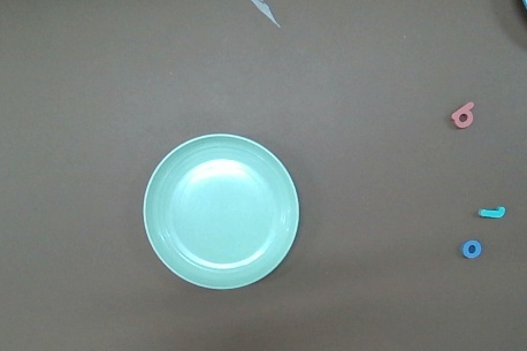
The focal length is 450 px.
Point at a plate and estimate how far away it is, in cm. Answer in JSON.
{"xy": [221, 205], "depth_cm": 58.6}
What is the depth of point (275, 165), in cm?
56.3
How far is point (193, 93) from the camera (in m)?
0.571
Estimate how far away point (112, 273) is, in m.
0.599
